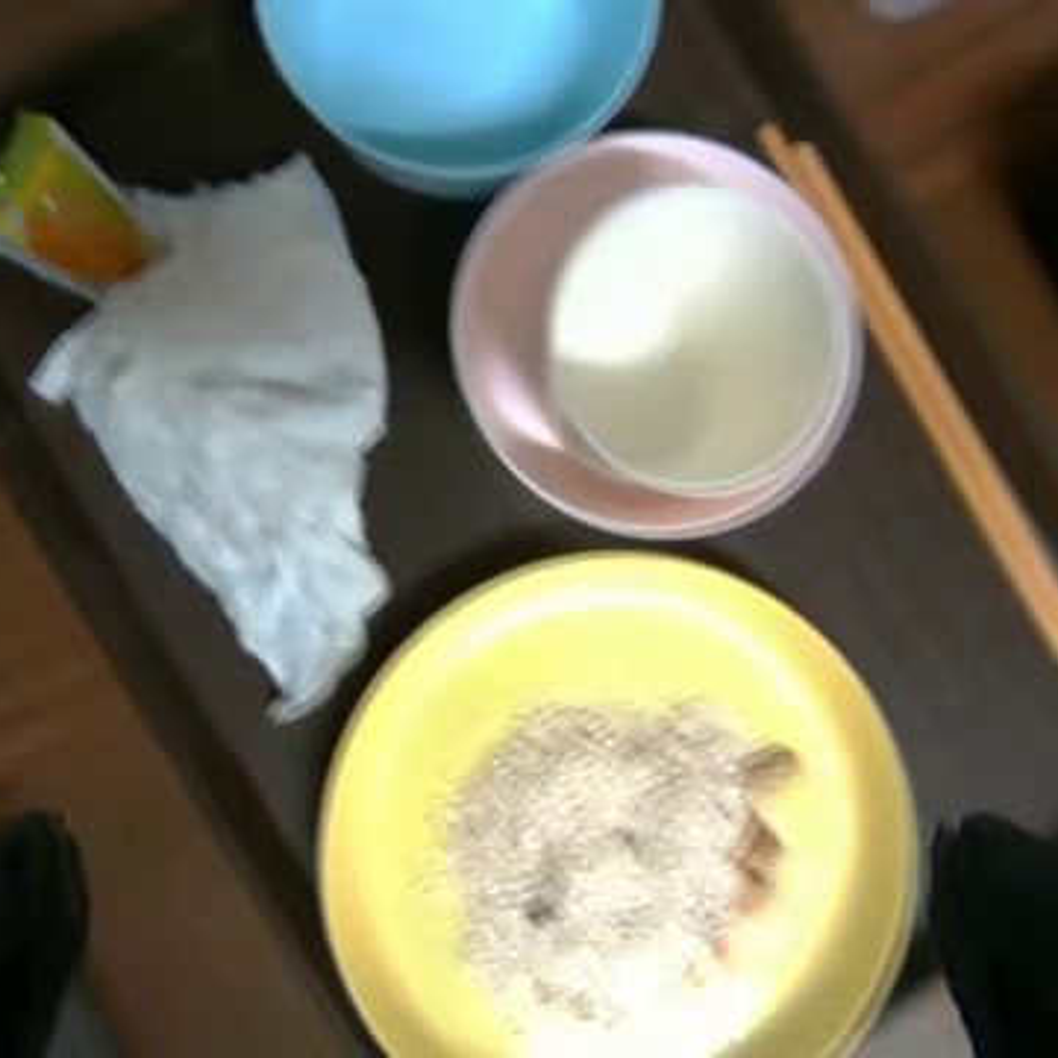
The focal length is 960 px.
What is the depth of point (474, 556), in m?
0.317
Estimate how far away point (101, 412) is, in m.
0.292
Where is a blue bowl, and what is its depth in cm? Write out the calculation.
Pixel: (456, 86)
Edge pixels: (301, 98), (627, 98)
Size in the image = 627 - 301 = 326 px
True size ≈ 9.5 cm
Depth = focal length * true size / size in the image = 960 * 9.5 / 326 = 28.0 cm
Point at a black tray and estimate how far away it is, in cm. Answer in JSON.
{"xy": [171, 101], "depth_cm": 32.1}
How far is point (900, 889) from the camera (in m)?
0.312
